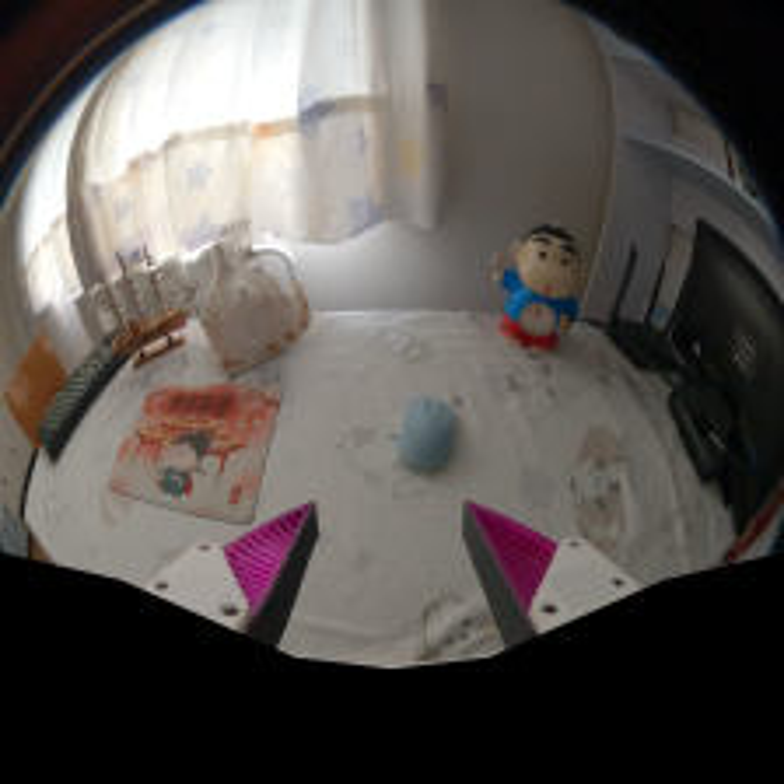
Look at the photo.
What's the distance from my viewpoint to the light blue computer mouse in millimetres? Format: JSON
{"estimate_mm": 340}
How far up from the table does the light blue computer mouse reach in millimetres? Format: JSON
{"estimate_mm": 35}
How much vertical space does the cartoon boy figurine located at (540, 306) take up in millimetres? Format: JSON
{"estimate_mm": 207}
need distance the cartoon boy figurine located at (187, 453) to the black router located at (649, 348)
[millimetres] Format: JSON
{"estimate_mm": 865}
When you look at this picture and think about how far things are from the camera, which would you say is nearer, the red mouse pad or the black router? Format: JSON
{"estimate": "red mouse pad"}
